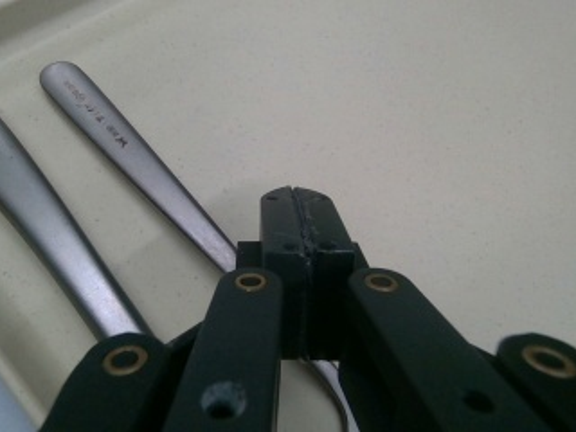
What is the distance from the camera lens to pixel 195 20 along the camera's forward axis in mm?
137

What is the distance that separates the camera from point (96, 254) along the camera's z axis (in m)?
0.097

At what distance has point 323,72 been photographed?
0.143 metres

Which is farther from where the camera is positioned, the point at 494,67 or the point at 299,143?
the point at 494,67

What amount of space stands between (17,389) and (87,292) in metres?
0.025

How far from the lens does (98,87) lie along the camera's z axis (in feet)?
0.391

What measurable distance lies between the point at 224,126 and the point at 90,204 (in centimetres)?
4.7

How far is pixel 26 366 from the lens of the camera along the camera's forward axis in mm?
82

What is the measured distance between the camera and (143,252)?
0.105 m

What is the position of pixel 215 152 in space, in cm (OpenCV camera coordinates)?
(-2.3, -2.0, 12.1)

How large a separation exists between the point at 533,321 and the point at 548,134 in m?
0.074

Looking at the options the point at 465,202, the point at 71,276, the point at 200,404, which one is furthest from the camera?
the point at 465,202

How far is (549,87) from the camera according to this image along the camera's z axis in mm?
168

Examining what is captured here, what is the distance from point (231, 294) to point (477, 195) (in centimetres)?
10.6

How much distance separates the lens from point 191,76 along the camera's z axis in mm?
129

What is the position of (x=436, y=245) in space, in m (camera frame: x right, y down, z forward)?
(0.047, 0.010, 0.130)

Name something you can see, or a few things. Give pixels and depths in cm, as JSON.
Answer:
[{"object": "broader handle", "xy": [6, 180], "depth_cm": 9.5}, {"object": "fork handle", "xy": [132, 162], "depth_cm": 11.2}]

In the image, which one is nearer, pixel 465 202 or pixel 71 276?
pixel 71 276
